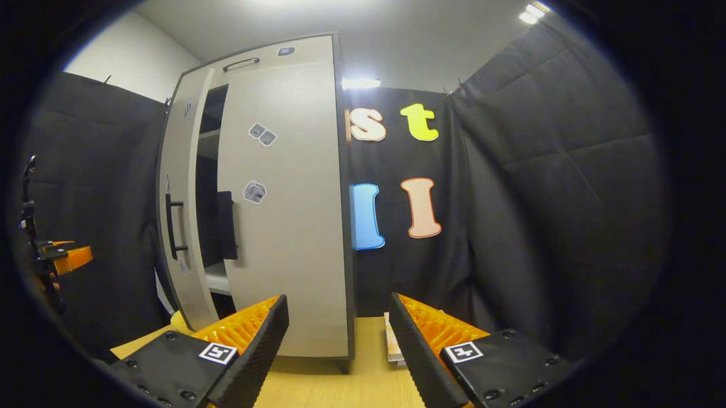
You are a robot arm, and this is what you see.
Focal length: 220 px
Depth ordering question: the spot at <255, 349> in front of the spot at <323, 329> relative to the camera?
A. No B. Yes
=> B
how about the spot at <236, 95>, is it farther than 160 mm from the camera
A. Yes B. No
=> A
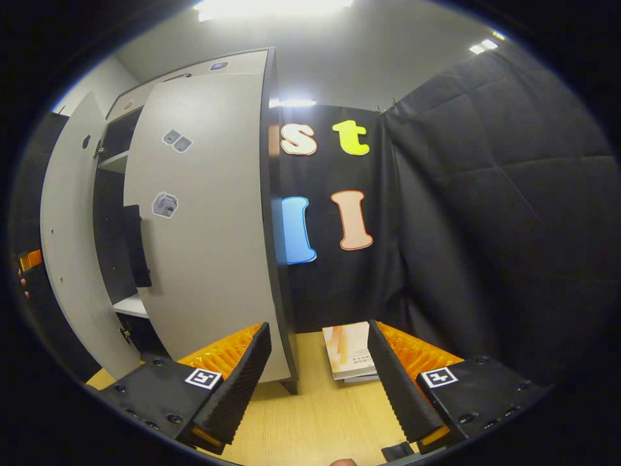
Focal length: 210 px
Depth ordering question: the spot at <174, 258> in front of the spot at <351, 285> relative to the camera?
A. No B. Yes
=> B
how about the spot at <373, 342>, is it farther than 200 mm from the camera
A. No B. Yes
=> A
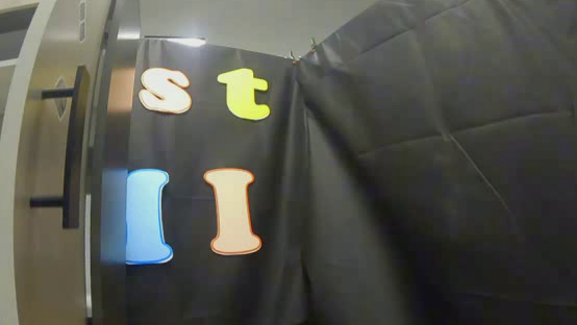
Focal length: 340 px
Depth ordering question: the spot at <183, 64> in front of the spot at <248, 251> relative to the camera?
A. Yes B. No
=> B
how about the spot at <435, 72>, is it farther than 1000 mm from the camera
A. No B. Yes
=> A
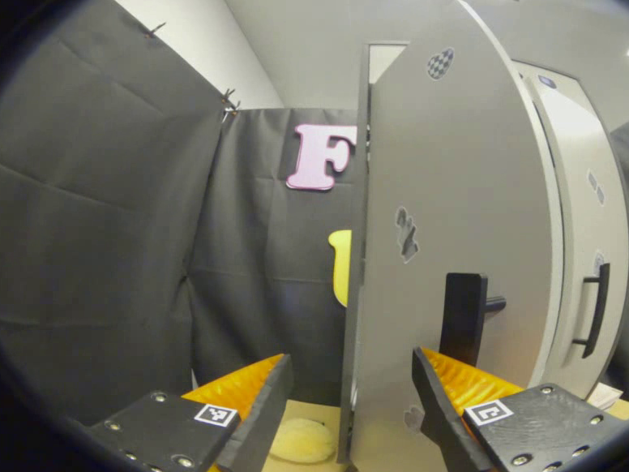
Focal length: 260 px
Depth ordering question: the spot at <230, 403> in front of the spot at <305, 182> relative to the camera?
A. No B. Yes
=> B
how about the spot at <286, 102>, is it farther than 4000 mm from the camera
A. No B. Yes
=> A
